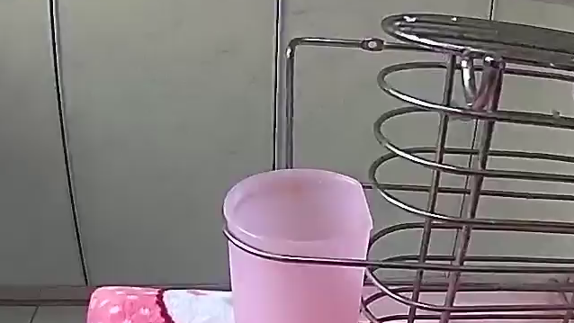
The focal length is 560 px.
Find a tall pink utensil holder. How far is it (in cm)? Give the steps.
Position in the image: (299, 311)
Edge pixels: (234, 308), (359, 308)
Size in the image = 359 - 234 = 125 px
Real size ≈ 5.1 cm
Depth = focal length · real size / size in the image = 560 · 5.1 / 125 = 22.8 cm
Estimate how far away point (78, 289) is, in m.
1.13
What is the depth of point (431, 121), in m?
1.01
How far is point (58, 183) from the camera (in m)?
0.99
